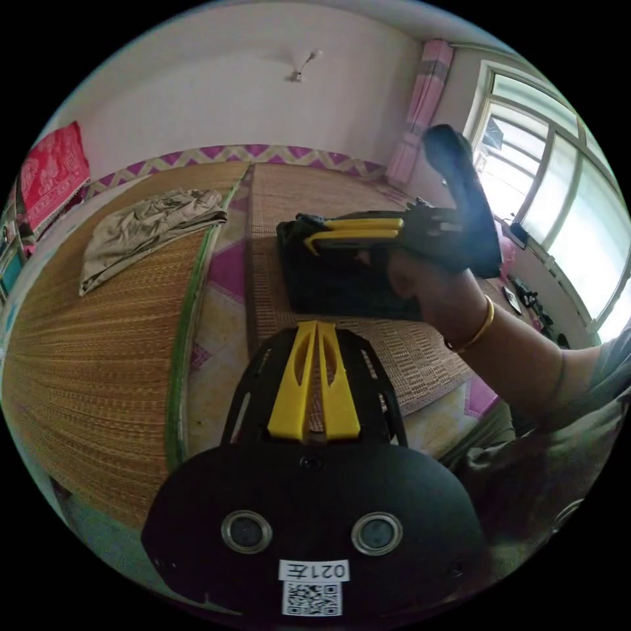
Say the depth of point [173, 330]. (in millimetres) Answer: Maybe 200 mm.
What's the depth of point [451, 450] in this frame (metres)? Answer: It's 0.191 m away.
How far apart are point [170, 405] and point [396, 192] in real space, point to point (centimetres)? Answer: Straight line: 192.0 cm.
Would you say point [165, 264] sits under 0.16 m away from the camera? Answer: No.
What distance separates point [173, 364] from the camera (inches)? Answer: Point [173, 364] sits about 6.9 in away.
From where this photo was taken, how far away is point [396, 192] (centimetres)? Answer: It's about 134.6 cm away.
